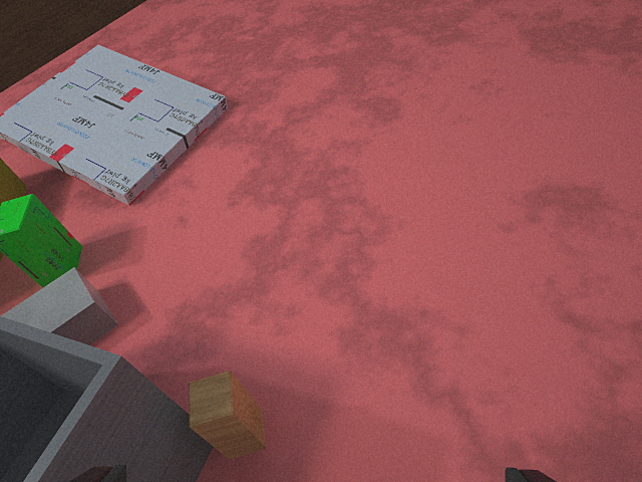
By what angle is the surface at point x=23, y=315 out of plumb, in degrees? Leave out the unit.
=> 90
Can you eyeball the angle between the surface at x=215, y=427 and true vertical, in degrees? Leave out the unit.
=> 0
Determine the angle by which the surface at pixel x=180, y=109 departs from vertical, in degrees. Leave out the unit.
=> 76
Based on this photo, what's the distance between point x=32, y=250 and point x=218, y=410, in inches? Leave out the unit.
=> 8.3
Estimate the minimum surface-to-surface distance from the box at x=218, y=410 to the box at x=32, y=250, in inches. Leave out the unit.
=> 7.2
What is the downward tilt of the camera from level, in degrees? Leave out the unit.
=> 48
